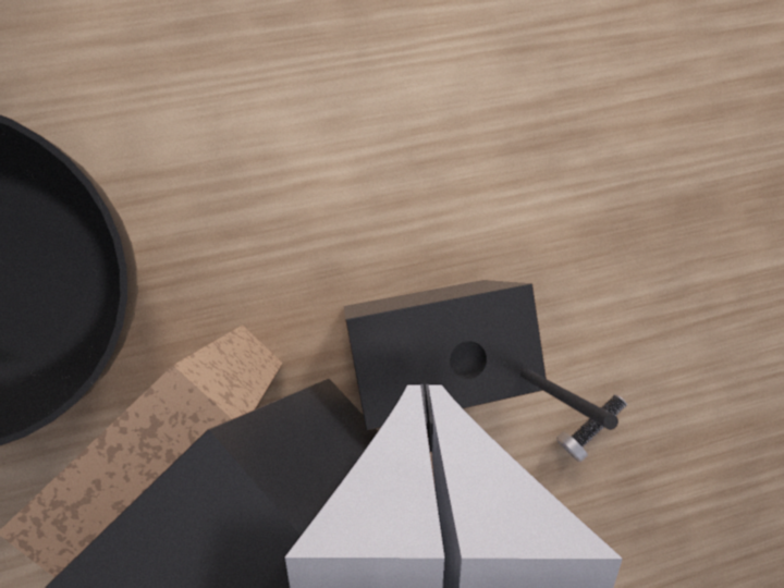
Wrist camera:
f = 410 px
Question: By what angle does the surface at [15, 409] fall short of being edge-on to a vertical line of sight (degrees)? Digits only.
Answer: 32

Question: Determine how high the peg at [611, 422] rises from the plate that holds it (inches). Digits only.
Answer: 2.4

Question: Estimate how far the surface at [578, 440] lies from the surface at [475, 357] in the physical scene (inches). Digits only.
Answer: 4.5

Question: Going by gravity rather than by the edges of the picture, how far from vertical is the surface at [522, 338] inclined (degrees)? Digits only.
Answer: 90

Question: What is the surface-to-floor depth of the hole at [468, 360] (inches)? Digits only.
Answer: 0.3

